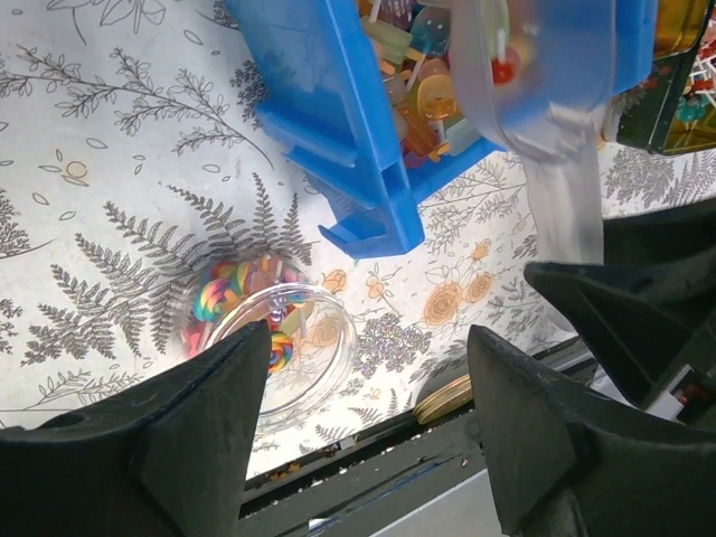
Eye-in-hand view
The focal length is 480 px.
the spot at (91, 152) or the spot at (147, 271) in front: the spot at (91, 152)
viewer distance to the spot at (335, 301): 33 cm
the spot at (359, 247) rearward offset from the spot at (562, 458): 16 cm
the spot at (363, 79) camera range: 14 cm
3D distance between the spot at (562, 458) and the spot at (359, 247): 16 cm
